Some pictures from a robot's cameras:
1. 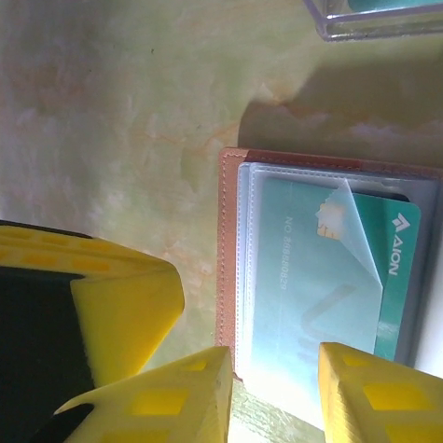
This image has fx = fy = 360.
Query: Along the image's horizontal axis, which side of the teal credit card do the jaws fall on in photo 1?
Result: Left.
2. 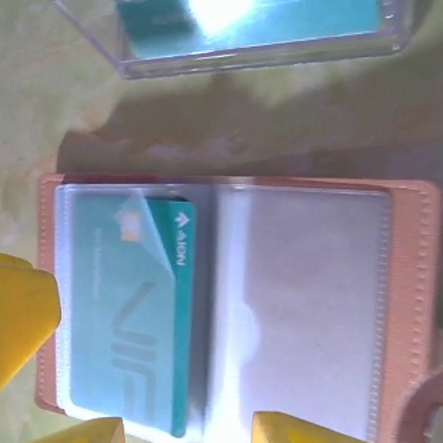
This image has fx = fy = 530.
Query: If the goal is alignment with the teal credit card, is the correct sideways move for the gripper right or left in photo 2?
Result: Left.
